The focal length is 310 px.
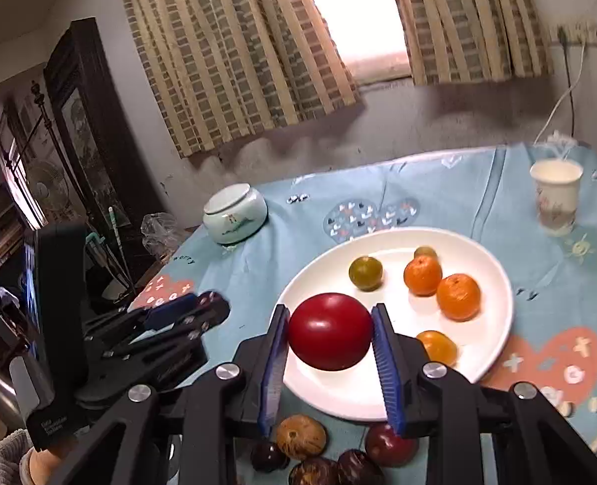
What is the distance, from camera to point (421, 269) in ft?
1.01

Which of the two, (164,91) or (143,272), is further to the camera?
(143,272)

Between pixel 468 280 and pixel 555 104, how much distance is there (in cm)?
97.8

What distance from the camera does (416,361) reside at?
79 mm

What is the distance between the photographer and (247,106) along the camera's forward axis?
1.04 meters

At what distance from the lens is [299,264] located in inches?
18.29

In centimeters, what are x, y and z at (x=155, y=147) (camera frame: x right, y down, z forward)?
(-78.7, -50.1, 147.7)

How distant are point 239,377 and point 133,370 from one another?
92 millimetres

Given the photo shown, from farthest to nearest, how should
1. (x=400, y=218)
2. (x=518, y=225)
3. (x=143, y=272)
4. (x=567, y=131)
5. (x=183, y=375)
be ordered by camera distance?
(x=143, y=272), (x=567, y=131), (x=400, y=218), (x=518, y=225), (x=183, y=375)

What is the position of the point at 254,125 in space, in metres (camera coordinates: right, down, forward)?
(-0.170, -0.430, 1.075)

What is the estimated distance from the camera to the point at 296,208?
61.0 cm

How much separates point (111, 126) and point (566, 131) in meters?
2.06

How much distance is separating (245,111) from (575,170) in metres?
1.06

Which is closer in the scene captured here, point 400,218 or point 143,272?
point 400,218

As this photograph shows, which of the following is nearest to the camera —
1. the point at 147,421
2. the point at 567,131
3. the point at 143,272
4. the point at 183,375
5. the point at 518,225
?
the point at 147,421

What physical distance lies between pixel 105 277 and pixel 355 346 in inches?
112.02

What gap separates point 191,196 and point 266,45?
944 mm

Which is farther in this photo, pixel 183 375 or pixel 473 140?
pixel 473 140

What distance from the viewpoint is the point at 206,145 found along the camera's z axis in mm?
1204

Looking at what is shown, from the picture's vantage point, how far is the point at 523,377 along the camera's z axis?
0.631ft

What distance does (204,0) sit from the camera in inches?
35.01

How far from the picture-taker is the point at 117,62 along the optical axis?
1.23 meters

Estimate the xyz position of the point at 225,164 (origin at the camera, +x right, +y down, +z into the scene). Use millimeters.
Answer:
(-345, -363, 1377)
